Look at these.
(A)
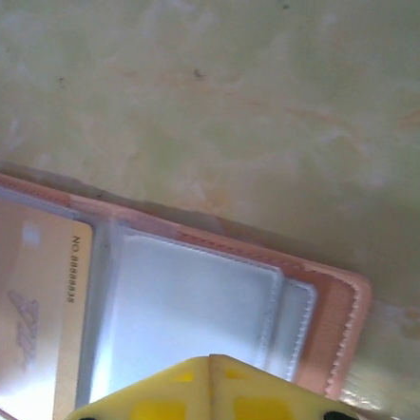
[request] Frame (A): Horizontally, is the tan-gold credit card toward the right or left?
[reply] left
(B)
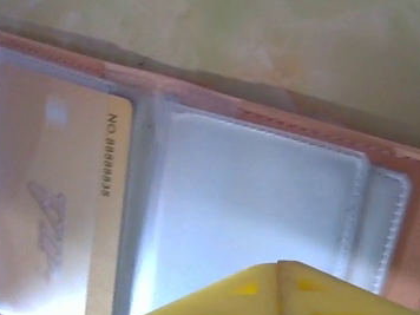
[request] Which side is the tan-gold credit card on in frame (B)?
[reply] left
